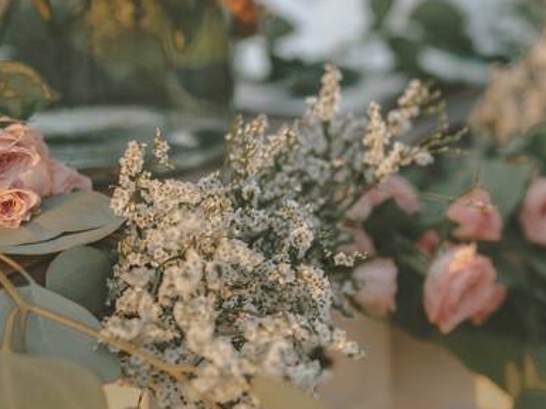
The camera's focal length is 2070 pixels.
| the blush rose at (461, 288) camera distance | 0.915 m |
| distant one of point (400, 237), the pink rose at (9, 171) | Point (400, 237) |
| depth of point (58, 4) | 0.926 m |
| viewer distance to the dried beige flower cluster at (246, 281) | 0.808 m |
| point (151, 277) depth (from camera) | 0.798 m |
